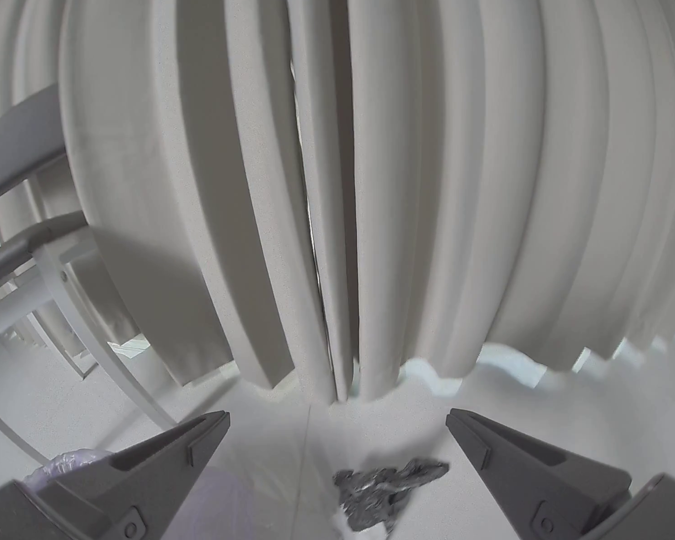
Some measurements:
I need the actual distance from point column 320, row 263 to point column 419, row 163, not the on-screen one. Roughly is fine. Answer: 16 cm.
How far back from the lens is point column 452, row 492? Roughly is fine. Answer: 24 cm.
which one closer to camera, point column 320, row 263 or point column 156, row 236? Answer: Point column 320, row 263.
